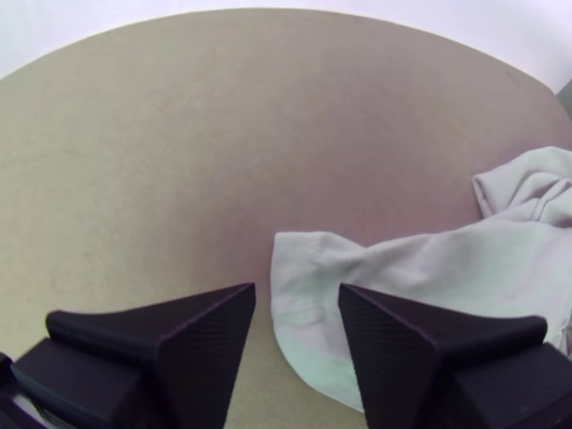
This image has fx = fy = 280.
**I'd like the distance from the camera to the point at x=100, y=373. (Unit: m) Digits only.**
0.034

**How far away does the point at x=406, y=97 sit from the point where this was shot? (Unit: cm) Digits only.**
19.1

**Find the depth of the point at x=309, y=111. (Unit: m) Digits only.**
0.166

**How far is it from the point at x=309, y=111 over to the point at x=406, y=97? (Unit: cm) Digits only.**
9.0

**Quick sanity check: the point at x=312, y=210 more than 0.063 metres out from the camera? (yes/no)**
yes

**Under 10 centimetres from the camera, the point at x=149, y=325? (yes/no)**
yes

